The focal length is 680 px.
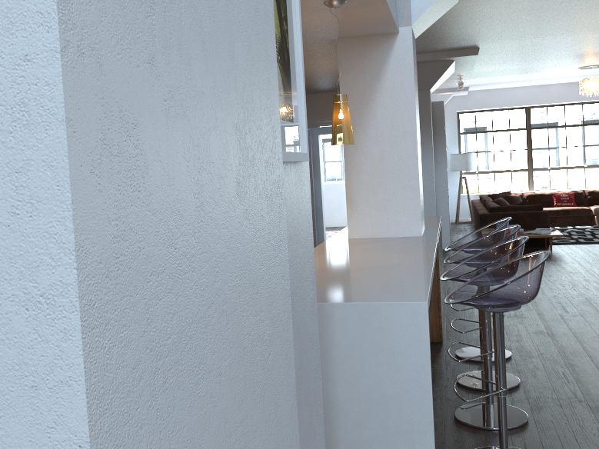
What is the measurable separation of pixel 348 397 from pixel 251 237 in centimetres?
237

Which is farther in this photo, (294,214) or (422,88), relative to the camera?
(422,88)

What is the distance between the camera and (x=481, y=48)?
9583 mm

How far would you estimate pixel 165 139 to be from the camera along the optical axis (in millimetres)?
603

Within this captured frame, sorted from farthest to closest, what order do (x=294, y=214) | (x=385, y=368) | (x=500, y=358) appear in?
(x=500, y=358) → (x=385, y=368) → (x=294, y=214)

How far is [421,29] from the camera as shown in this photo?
5.89 meters

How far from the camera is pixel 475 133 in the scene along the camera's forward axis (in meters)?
16.0

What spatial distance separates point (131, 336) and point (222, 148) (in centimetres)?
29

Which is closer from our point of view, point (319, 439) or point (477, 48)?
point (319, 439)

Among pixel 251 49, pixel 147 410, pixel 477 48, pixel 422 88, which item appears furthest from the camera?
pixel 422 88

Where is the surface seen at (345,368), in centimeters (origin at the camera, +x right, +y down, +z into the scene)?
(20, 64, 307)

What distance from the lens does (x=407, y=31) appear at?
5.43 m

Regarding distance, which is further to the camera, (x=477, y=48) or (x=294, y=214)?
(x=477, y=48)

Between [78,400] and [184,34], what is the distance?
0.36 meters

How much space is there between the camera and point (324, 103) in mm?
9555

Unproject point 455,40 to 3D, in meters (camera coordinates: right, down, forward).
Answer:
(2.01, -2.38, 8.82)

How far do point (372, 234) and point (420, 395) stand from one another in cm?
271

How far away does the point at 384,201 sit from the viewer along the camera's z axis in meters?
5.59

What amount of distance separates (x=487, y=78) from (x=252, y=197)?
1327cm

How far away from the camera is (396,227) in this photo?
5593 millimetres

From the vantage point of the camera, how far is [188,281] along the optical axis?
644 mm

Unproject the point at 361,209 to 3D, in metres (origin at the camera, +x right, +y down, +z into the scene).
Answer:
(0.51, -0.12, 5.64)

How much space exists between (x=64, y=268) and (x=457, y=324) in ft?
19.5
